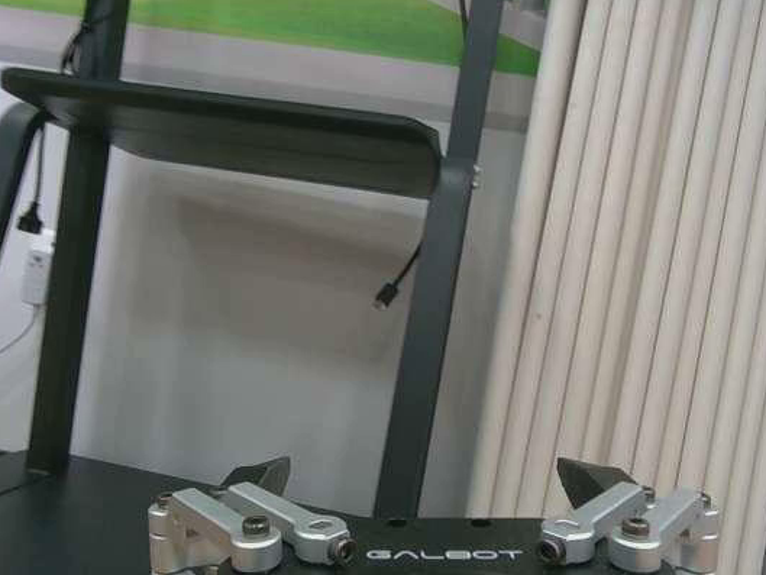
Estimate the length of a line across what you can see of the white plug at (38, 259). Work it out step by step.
Actual span ~ 12.7 cm
Endpoints: (31, 304), (44, 229)
Span in pixels = sqrt((44 - 31)**2 + (304 - 229)**2) = 76 px
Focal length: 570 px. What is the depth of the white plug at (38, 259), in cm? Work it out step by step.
Depth = focal length * actual span / span in pixels = 570 * 12.7 / 76 = 95.2 cm
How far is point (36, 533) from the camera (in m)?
0.640
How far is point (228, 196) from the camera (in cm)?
88.6
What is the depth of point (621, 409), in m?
0.702
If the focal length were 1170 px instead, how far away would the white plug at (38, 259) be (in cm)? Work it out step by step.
Depth = focal length * actual span / span in pixels = 1170 * 12.7 / 76 = 195.5 cm
